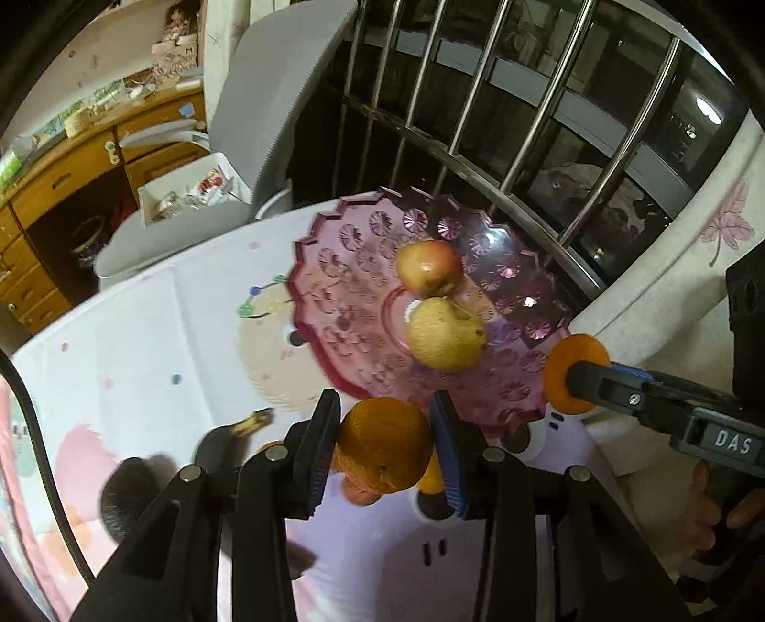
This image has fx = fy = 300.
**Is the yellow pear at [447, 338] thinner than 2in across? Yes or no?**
No.

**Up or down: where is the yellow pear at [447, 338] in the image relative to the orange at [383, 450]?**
Up.

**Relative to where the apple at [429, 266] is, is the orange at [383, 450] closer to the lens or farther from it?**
Closer.

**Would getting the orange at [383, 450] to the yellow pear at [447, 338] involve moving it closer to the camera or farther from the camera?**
Farther.

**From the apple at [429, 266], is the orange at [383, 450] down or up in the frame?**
Down.

